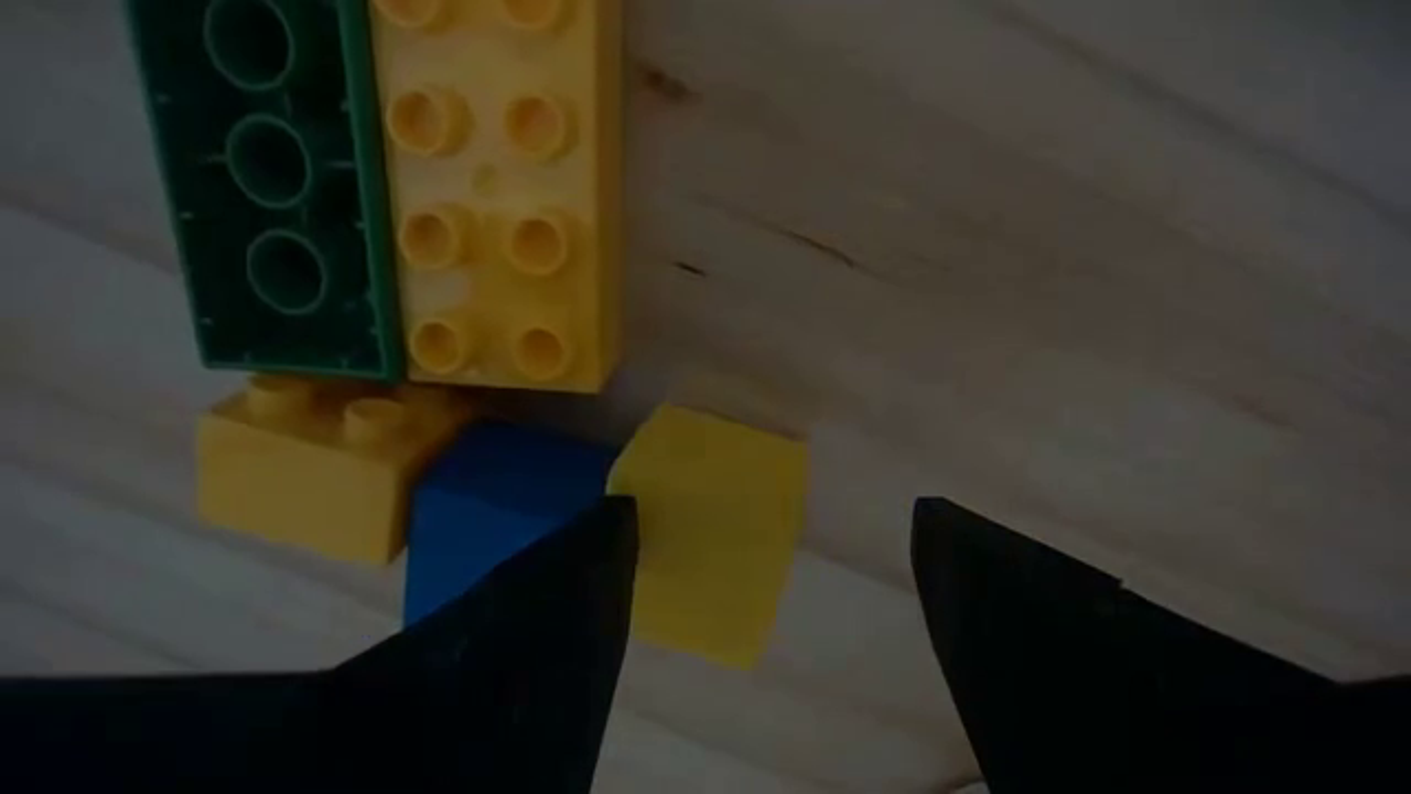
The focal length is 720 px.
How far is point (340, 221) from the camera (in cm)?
10.3
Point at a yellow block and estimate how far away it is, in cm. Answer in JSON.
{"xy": [497, 67], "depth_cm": 9.3}
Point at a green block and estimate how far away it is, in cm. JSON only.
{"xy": [256, 65], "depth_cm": 9.6}
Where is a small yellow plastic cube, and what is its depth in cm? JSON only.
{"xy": [316, 448], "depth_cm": 10.6}
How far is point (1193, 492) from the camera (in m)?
0.129
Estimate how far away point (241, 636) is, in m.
0.162
